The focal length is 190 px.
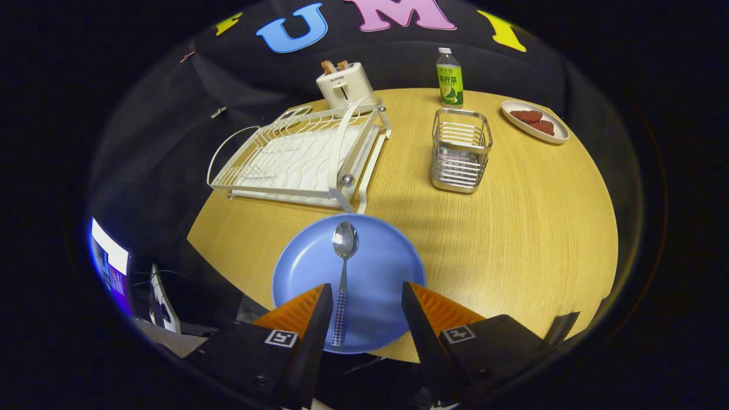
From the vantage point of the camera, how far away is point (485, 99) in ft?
1.289

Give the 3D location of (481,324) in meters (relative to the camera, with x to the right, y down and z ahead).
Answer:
(0.056, 0.065, 0.059)

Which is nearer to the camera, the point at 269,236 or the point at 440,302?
the point at 440,302

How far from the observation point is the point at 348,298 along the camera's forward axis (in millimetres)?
190

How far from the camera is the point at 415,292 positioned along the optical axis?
119 mm

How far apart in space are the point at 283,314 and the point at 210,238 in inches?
17.00

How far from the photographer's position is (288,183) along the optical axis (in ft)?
1.166

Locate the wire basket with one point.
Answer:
[460, 150]

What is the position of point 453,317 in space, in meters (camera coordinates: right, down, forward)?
(0.050, 0.071, 0.079)

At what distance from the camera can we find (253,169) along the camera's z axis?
1.467ft

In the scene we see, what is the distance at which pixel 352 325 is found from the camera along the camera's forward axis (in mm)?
167

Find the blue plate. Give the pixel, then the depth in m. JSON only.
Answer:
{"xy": [391, 274], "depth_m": 0.192}

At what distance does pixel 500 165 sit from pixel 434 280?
0.233 metres

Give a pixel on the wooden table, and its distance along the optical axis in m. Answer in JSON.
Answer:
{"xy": [523, 228], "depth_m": 0.176}

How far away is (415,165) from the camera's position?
0.972ft

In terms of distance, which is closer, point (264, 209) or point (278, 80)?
point (264, 209)

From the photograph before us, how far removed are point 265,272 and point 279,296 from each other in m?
0.082

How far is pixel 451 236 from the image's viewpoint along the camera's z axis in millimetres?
205

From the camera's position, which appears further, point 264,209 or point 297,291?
point 264,209

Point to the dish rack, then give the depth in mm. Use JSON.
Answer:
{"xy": [298, 158], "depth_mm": 395}

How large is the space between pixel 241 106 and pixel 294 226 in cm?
98.0

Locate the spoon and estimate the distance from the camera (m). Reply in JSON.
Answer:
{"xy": [343, 274], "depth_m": 0.207}
